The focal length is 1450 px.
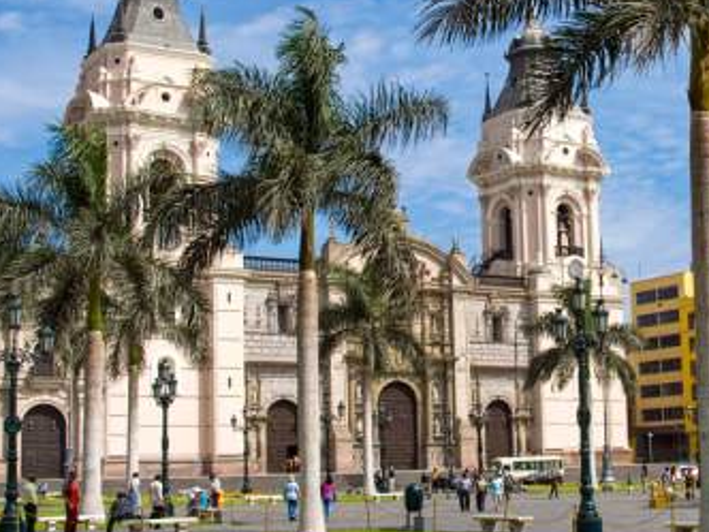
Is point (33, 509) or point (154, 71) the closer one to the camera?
point (33, 509)

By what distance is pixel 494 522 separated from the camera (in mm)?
30485

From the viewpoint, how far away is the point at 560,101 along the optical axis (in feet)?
64.4

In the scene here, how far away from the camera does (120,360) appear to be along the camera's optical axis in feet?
175

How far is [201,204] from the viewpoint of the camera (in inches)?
1060

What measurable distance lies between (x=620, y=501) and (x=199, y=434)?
80.4 ft

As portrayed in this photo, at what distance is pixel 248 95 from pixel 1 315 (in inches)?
515

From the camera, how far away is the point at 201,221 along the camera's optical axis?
89.2 feet

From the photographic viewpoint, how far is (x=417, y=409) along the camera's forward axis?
2999 inches

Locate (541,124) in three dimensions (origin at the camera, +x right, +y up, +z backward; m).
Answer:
(2.65, 2.00, -20.35)

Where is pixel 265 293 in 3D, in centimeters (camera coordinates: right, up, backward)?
(-436, -135, -7206)

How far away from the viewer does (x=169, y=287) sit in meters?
37.6

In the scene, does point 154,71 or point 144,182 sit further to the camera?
point 154,71

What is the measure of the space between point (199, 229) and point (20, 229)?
9.80 metres

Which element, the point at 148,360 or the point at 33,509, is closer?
the point at 33,509

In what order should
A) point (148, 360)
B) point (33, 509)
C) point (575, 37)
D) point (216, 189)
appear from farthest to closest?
point (148, 360), point (33, 509), point (216, 189), point (575, 37)

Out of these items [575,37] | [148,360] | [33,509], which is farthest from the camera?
[148,360]

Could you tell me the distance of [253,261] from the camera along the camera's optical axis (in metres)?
72.7

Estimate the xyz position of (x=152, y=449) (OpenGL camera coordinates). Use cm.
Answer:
(-901, -818, -6603)

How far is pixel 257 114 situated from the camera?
84.4ft

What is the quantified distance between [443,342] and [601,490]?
1649cm

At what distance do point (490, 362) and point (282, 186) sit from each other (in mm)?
53979

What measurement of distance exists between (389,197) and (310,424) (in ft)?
14.2
